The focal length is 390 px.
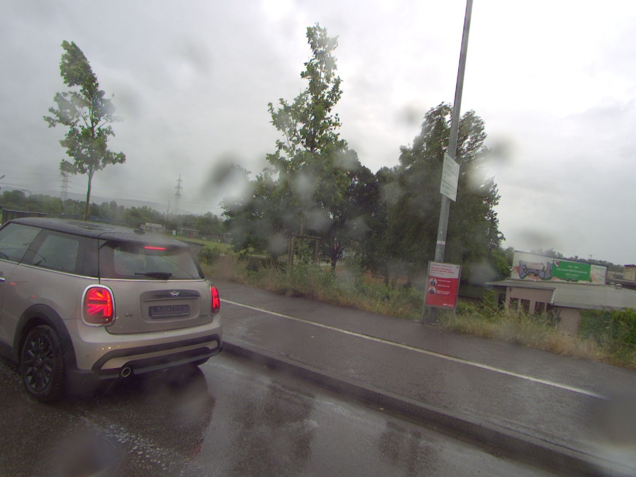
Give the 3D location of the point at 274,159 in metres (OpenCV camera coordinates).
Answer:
(-1.09, -1.94, 10.06)

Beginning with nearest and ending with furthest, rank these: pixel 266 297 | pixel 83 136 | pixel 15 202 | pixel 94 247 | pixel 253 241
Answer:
1. pixel 94 247
2. pixel 266 297
3. pixel 83 136
4. pixel 15 202
5. pixel 253 241

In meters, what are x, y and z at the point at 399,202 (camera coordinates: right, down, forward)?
(6.70, -2.85, 32.20)

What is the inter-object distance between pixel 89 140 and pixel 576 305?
2147cm

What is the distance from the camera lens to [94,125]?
17.6m

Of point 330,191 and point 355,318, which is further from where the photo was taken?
point 330,191

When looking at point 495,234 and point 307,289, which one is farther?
point 495,234

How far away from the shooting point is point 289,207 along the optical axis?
41.8m

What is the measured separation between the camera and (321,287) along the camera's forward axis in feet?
30.7

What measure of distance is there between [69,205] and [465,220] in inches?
1199

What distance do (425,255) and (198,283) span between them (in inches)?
1187

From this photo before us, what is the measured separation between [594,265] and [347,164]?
161ft

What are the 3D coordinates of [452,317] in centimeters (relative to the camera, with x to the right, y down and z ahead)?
(273, 154, 782)

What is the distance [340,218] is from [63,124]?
34.2m

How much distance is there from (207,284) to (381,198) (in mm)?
38818

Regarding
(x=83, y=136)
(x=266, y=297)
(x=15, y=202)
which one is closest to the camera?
(x=266, y=297)

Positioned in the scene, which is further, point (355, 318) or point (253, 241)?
point (253, 241)

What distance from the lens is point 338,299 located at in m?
9.03

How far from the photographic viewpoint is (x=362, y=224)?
39.2 metres

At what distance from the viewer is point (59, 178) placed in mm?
21085

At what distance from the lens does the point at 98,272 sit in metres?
3.34

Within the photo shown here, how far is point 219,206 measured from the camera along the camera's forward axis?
1731 inches

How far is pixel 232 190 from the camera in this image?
45.6 meters
